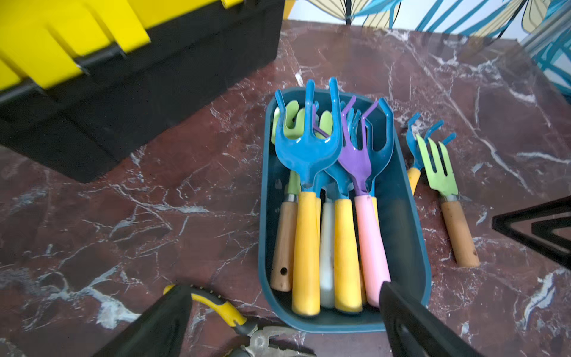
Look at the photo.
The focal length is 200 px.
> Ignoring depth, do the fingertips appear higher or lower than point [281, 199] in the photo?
lower
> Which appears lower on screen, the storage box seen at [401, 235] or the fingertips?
the fingertips
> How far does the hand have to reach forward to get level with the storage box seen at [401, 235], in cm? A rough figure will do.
11
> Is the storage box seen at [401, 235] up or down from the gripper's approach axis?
down
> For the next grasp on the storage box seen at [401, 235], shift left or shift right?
right
